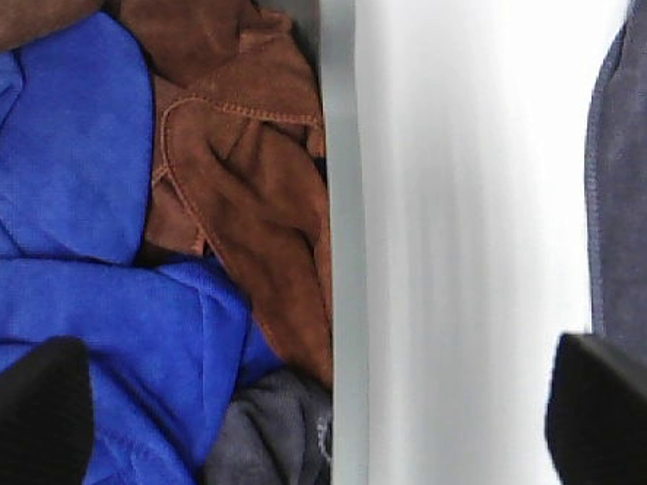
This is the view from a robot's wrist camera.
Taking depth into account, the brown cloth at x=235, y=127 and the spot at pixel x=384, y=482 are 0.201 m apart.
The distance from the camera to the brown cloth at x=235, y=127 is 0.307 m.
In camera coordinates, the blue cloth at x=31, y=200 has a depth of 0.297 m.
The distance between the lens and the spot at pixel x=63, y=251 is 0.303 m.
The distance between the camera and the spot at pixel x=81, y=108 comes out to 0.297 m.
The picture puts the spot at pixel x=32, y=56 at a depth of 0.299 m.
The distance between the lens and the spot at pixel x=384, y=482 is 0.383 m.
